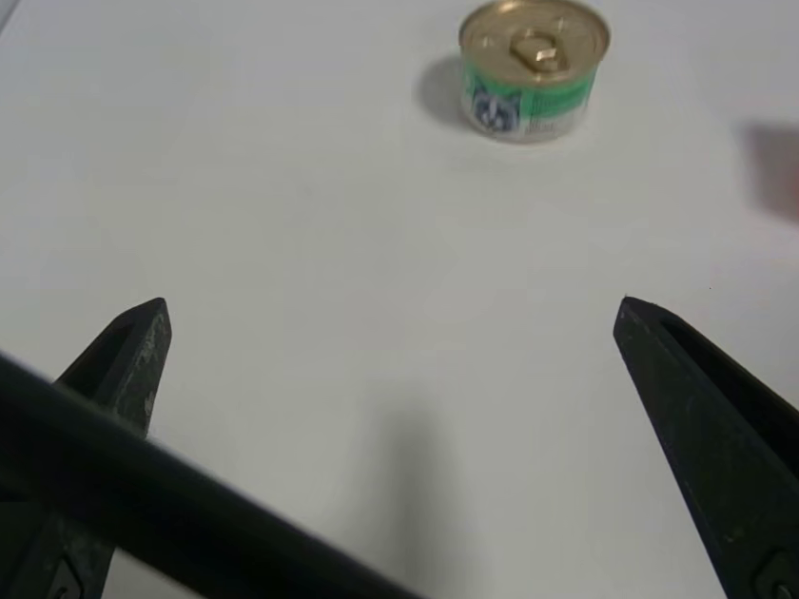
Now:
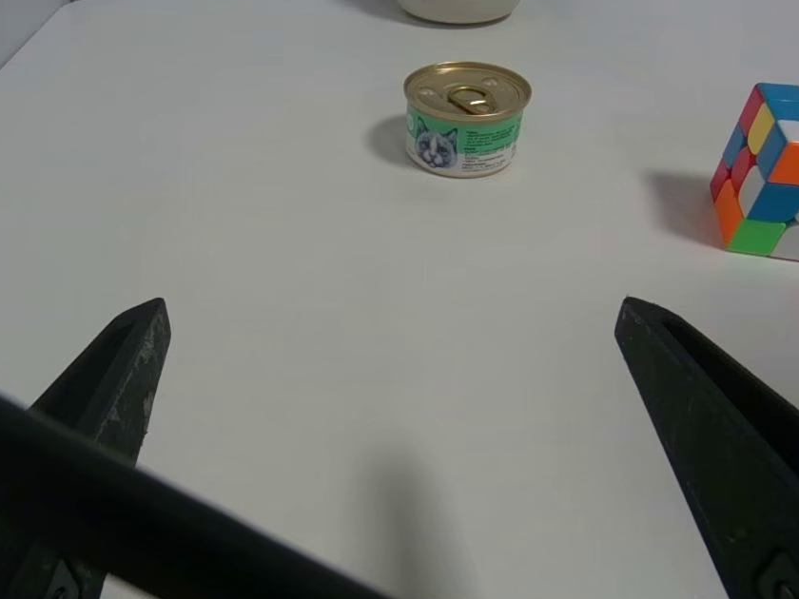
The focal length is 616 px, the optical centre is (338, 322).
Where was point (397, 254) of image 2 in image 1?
[451, 248]
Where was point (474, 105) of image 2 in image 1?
[540, 59]
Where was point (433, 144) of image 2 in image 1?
[492, 107]
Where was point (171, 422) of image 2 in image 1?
[223, 459]
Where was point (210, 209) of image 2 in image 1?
[248, 193]
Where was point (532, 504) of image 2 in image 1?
[592, 559]
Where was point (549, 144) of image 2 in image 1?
[627, 89]
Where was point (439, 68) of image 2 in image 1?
[502, 6]
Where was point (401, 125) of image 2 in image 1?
[457, 73]
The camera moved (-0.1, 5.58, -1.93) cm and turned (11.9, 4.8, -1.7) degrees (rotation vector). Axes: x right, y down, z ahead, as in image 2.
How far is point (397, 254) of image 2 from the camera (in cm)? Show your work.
Same point in image 1: (451, 248)
Lens distortion: small
With the camera's turn undone = (451, 248) rotated by (-11.9, -4.8, 1.7) degrees = (398, 379)
Disparity in y = 379 - 254 = 125 px
Pixels from centre = 379 - 322 = 57 px
Depth = (focal length * move down - pixels from centre * move ahead) / disparity = (616 * 5.58 - 57 * (-1.93)) / 125 = (3437.28 - (-110.01)) / 125 = 3547.29 / 125 = 28.4 cm
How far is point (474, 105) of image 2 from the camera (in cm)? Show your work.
Same point in image 1: (540, 59)
Lens distortion: small
With the camera's turn undone = (540, 59) rotated by (-11.9, -4.8, 1.7) degrees = (479, 209)
Disparity in y = 209 - 105 = 104 px
Pixels from centre = 209 - 322 = -113 px
Depth = (focal length * move down - pixels from centre * move ahead) / disparity = (616 * 5.58 - (-113) * (-1.93)) / 104 = (3437.28 - 218.09) / 104 = 3219.19 / 104 = 31.0 cm
